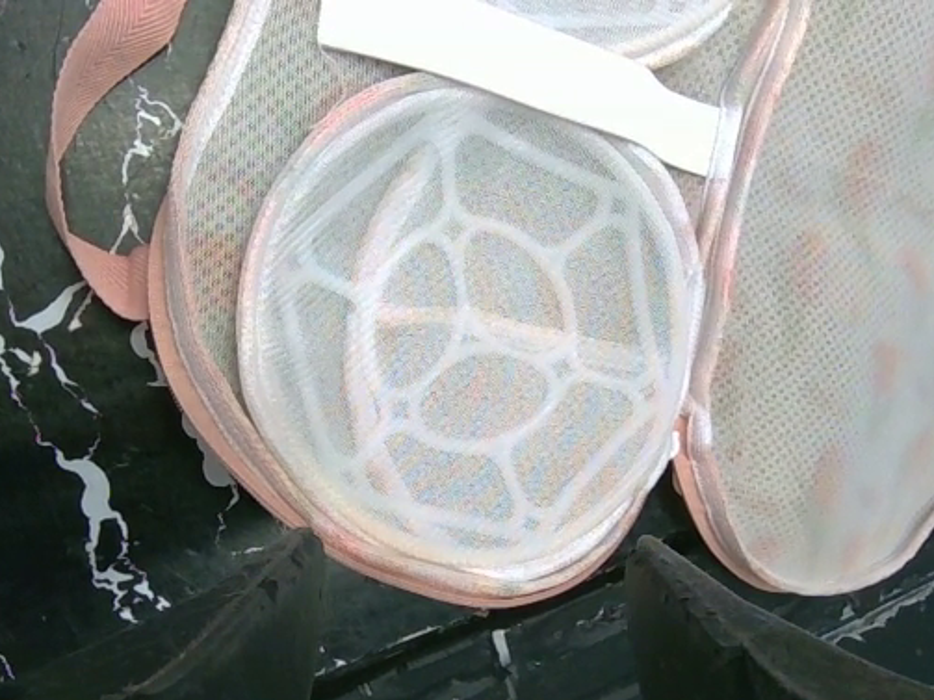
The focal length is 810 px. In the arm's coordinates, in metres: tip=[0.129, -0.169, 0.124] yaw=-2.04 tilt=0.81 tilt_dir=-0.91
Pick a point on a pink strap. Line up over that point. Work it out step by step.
Pink strap: at (108, 270)
Spot straight below the gripper: (350, 470)
Offset right in the picture ≈ -0.059 m
Offset up in the picture ≈ 0.055 m
Picture right, in the arm's axes = (cos(yaw), sin(yaw)) = (cos(-2.04), sin(-2.04)) = (-0.452, -0.892)
Picture up, in the arm's axes = (-sin(yaw), cos(yaw)) = (0.892, -0.452)
Move = offset right · picture right + offset up · picture up = -0.059 · (-0.452, -0.892) + 0.055 · (0.892, -0.452) = (0.076, 0.028) m
Goal = tip + move = (0.129, -0.169) + (0.076, 0.028) = (0.205, -0.141) m
Length of the move = √(0.076² + 0.028²) = 0.081 m
Lined up before the move (within 0.02 m)? 0.081 ≥ 0.02, so no
